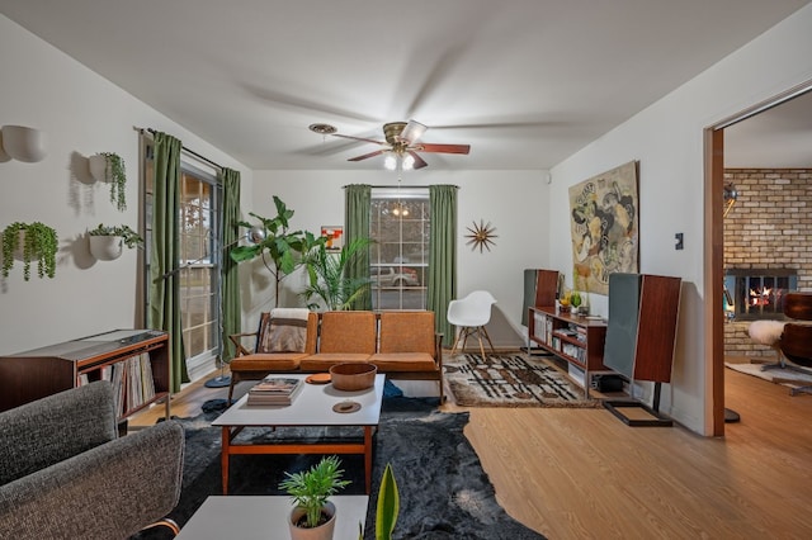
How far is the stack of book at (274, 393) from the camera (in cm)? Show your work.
Endpoints: (248, 391), (298, 391)
Physical span ≈ 30.9 cm
Span in pixels = 298 − 248 = 50 px
Focal length ≈ 380 px
Distance = focal length × physical span ÷ span in pixels = 380 × 30.9 ÷ 50 = 234.8 cm
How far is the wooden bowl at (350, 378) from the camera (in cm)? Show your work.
Endpoints: (329, 373), (377, 373)
Physical span ≈ 32.1 cm
Span in pixels = 377 − 329 = 48 px
Distance = focal length × physical span ÷ span in pixels = 380 × 32.1 ÷ 48 = 254.1 cm
